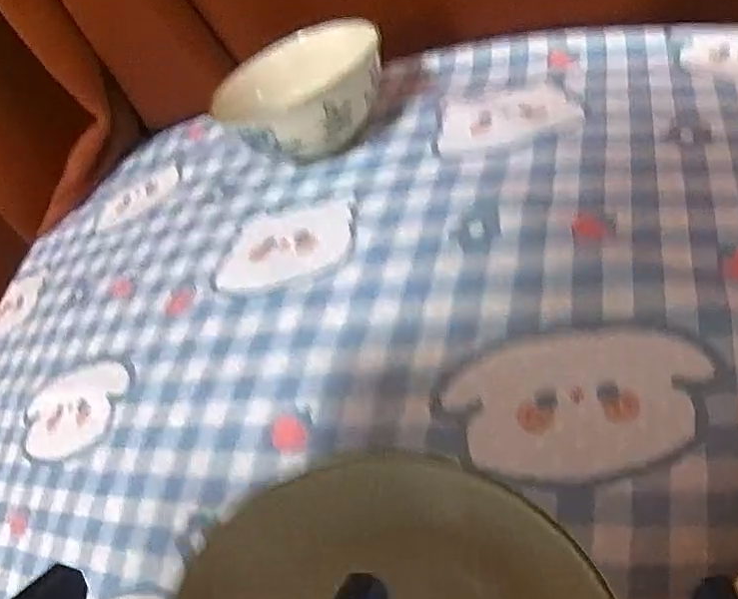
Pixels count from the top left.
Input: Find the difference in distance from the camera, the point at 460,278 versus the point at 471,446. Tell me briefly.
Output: The difference in camera distance, the point at 460,278 minus the point at 471,446, is 0.062 m.
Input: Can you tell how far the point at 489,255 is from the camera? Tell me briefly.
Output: Relative to the camera, the point at 489,255 sits at a depth of 0.304 m.
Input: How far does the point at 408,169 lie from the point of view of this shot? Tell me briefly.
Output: The point at 408,169 sits 0.378 m from the camera.
